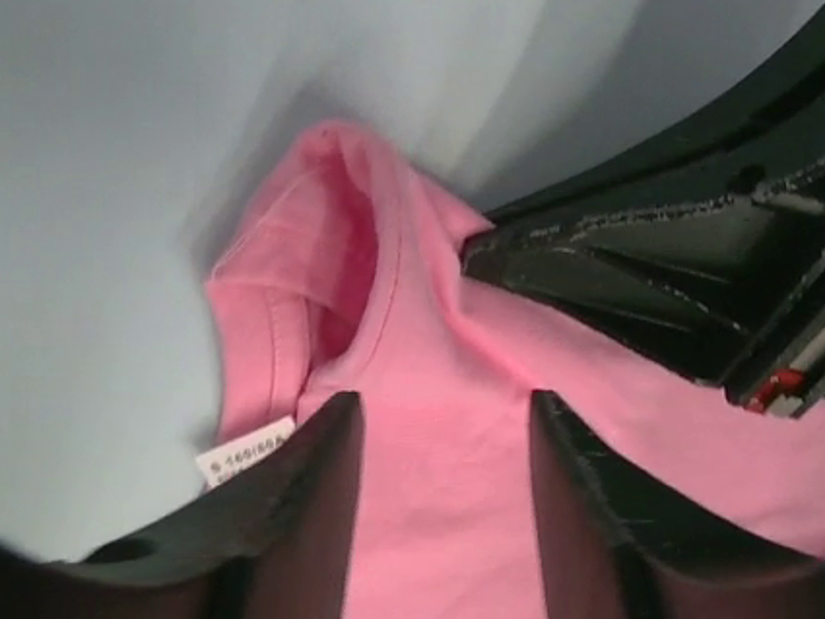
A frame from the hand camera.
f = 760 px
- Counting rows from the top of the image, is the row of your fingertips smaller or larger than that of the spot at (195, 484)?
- Smaller
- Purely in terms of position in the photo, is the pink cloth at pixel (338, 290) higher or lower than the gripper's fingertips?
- Higher
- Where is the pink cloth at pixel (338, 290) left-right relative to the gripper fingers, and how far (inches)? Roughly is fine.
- 1 inch to the left
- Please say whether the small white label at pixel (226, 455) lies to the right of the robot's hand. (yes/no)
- No
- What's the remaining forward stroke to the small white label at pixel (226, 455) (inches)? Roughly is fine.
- 1 inch
